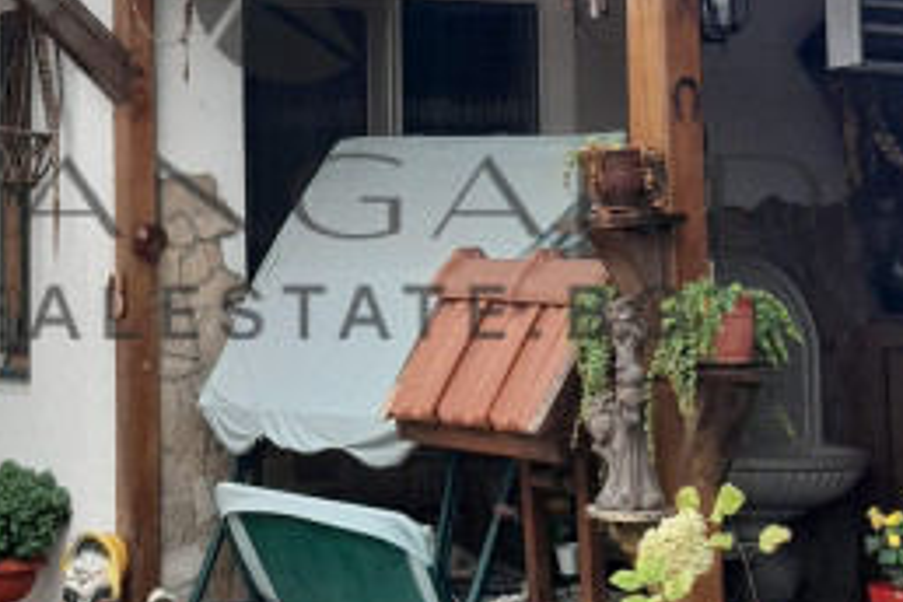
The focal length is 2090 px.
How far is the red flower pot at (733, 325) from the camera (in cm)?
451.6
